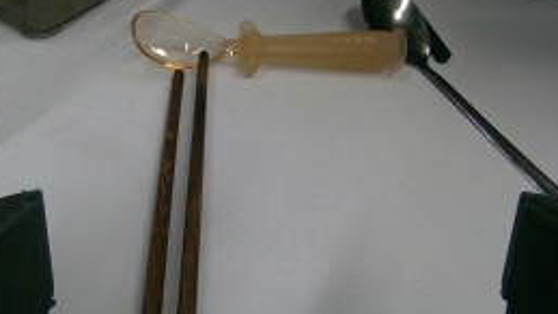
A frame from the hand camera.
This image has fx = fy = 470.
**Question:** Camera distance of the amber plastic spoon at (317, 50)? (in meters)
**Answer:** 0.225 meters

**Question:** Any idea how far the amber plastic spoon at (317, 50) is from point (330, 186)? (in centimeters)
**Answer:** 7.3 centimeters

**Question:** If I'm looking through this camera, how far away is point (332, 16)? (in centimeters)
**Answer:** 27.1 centimeters

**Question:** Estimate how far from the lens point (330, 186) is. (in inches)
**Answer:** 7.3 inches

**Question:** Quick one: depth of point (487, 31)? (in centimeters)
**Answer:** 29.1 centimeters

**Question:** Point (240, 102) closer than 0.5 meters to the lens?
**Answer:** yes

